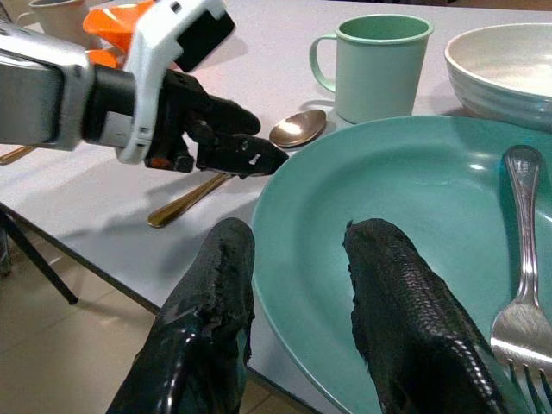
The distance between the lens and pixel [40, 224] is 270 mm.
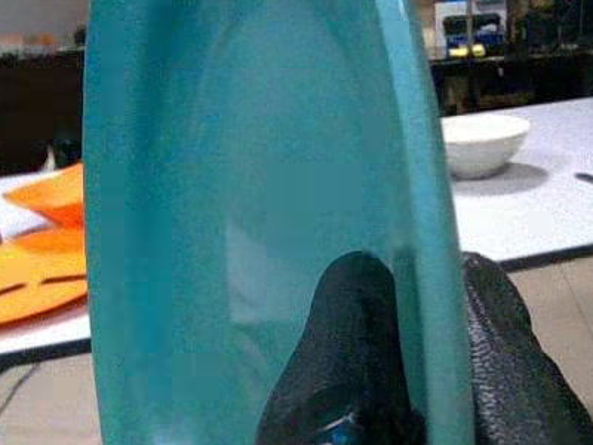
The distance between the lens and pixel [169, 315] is 200 mm.
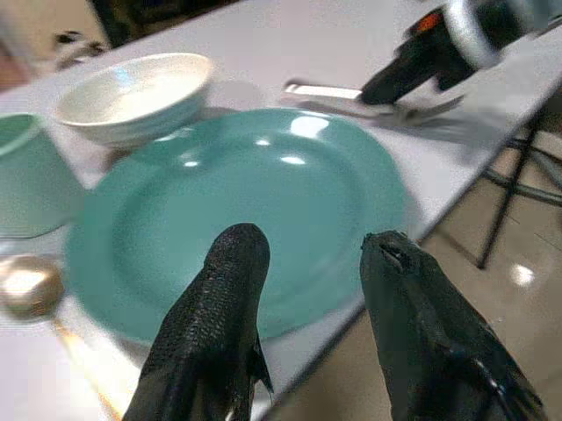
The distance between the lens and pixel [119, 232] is 249 mm.
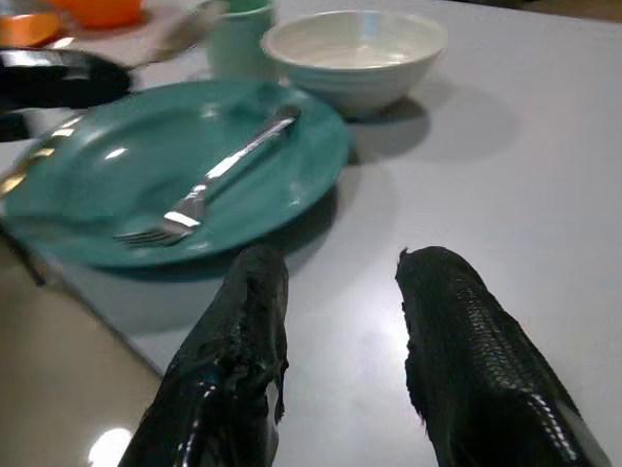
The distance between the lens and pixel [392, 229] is 264 mm.
